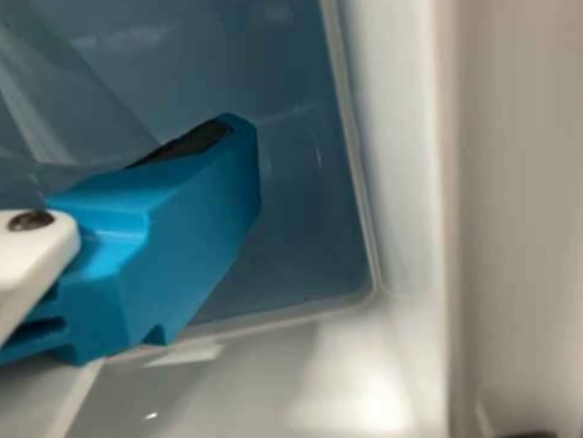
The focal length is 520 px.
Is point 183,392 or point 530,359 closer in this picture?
point 530,359

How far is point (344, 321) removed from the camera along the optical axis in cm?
15.6

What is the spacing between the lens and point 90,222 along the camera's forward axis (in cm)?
8.1

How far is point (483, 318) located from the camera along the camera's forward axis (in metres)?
0.06

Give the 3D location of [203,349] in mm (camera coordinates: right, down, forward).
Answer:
(-27, 40, 162)

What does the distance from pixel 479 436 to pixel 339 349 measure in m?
0.07

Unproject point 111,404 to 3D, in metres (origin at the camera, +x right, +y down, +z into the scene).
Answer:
(-0.052, 0.054, 0.155)

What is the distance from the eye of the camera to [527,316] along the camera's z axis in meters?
0.06

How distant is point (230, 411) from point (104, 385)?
0.04 m

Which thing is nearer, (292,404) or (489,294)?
(489,294)

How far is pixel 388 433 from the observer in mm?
129

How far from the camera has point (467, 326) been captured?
63mm

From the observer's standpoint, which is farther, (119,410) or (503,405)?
(119,410)

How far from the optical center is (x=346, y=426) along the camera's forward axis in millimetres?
134

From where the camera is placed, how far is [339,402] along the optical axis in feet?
0.46

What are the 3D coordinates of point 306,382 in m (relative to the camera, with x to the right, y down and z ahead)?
(0.004, 0.046, 0.145)

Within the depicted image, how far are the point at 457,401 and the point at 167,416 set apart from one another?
10.0 centimetres

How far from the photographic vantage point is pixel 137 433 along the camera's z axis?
0.14 metres

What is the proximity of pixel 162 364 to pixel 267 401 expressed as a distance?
37 mm

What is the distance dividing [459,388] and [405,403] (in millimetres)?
67
